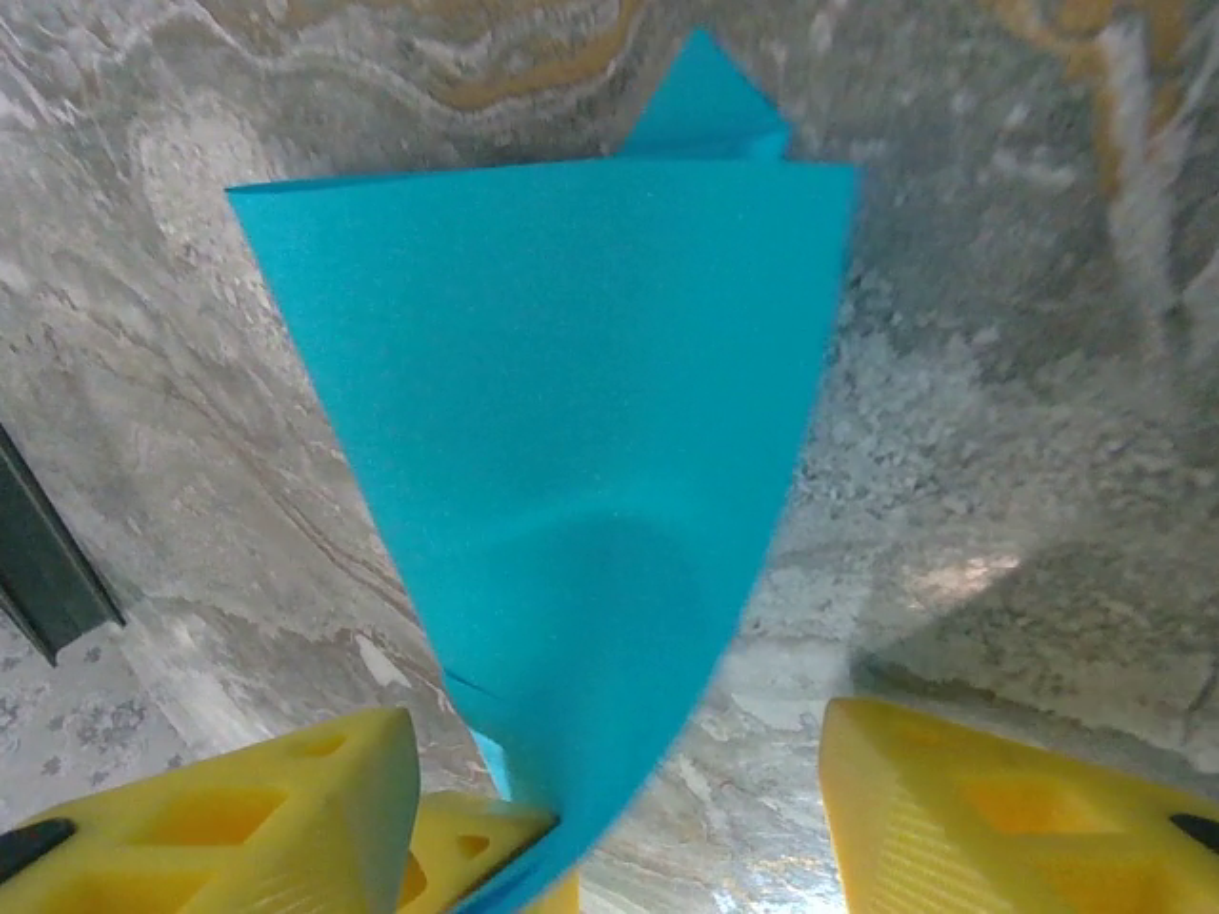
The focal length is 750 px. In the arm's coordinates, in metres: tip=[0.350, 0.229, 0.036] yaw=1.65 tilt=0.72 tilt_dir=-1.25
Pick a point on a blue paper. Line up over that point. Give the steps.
Blue paper: pixel (560, 357)
Where the gripper would land: (699, 655)
Error right in the image ~ -0.021 m
Error up in the image ~ 0.041 m
Image right, in the arm's axes = (cos(yaw), sin(yaw)) = (cos(1.65), sin(1.65)) = (-0.079, 0.997)
Image up, in the arm's axes = (-sin(yaw), cos(yaw)) = (-0.997, -0.079)
Move = error right * image right + error up * image up = -0.021 * (-0.079, 0.997) + 0.041 * (-0.997, -0.079) = (-0.039, -0.024) m
New position = tip + move = (0.350, 0.229) + (-0.039, -0.024) = (0.311, 0.205) m
Length of the move = sqrt((-0.039)**2 + (-0.024)**2) = 0.046 m
Lined up already (within 0.02 m)? 0.046 >= 0.02, so no
